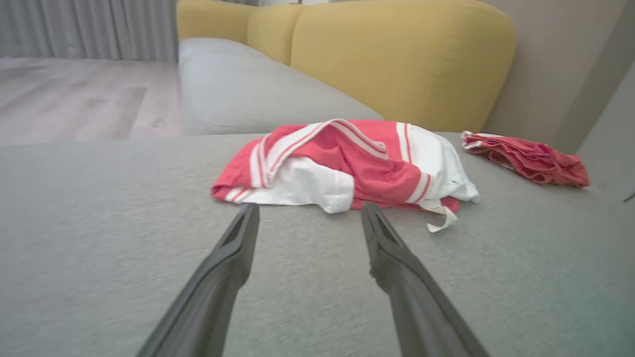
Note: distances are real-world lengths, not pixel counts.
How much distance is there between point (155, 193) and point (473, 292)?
0.972ft

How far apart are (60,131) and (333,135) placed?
5.080 ft

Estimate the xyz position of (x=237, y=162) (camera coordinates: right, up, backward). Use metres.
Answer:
(-0.082, 0.016, -0.265)

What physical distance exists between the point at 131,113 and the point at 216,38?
3.975ft

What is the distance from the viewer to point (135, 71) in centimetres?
240.9

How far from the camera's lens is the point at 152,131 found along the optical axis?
1297 millimetres

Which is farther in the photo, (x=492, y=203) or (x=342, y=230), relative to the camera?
(x=492, y=203)

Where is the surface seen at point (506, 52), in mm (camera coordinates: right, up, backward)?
(533, 355, -736)

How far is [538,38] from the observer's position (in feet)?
2.386

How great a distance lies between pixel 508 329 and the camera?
18.4 cm

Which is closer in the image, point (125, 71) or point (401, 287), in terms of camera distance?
point (401, 287)

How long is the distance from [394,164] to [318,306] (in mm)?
157

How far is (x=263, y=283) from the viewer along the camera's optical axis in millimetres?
177

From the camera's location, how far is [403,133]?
1.042 ft

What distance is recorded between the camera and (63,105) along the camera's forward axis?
1.432 m

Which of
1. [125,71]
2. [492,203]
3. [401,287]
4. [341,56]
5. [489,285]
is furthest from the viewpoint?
[125,71]

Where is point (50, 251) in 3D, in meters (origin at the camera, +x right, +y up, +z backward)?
(-0.193, -0.052, -0.169)

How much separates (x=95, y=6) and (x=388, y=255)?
12.701 feet

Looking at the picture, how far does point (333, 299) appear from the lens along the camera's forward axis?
0.580 ft

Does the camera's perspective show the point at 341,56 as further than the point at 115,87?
No

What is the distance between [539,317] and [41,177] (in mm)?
473

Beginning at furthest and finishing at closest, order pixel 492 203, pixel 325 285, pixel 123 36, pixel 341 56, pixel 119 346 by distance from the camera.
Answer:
1. pixel 123 36
2. pixel 341 56
3. pixel 492 203
4. pixel 325 285
5. pixel 119 346

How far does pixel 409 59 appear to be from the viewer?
30.39 inches
